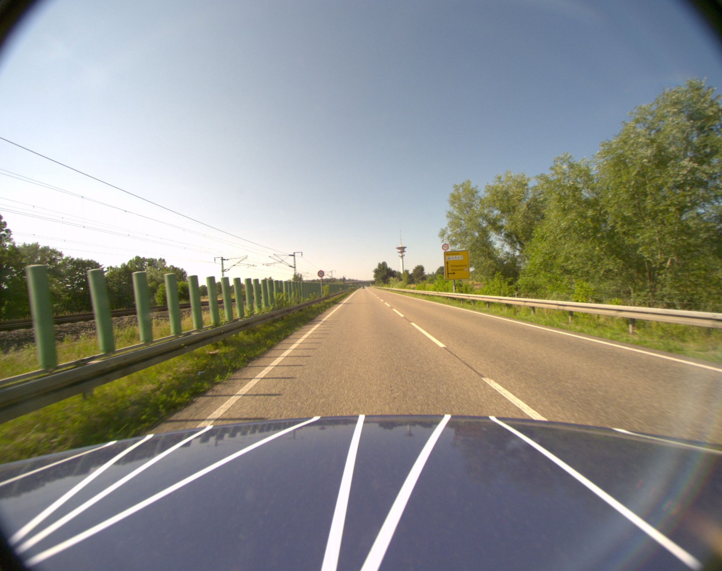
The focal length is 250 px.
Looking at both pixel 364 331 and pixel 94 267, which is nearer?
pixel 364 331

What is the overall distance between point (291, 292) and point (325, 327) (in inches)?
145

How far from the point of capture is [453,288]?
24778 mm

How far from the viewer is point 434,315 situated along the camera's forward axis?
1293 cm

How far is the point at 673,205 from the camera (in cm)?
932

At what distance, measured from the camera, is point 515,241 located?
890 inches

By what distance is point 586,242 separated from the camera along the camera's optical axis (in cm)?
1344

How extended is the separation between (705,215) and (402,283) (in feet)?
178

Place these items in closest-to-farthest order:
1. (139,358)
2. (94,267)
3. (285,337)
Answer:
(139,358) < (285,337) < (94,267)

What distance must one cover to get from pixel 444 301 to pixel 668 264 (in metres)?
12.3

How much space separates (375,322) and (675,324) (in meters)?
8.57

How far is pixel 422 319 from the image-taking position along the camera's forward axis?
11621mm

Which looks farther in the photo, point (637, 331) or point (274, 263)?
point (274, 263)

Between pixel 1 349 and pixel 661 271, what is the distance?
28.9 m

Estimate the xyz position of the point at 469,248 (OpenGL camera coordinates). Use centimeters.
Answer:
(1145, 420, -2706)

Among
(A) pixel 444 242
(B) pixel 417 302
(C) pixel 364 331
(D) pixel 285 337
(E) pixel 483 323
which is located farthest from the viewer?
(A) pixel 444 242

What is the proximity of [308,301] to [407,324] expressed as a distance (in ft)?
26.7

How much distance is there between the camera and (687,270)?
1186 cm

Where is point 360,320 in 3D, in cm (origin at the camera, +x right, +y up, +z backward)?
(-8, -153, -1204)

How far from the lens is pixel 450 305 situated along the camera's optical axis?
17874mm

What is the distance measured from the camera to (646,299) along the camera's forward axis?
10.5m

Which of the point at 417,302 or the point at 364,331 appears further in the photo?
the point at 417,302

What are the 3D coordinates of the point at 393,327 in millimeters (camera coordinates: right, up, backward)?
(1205, -1491, -9715)
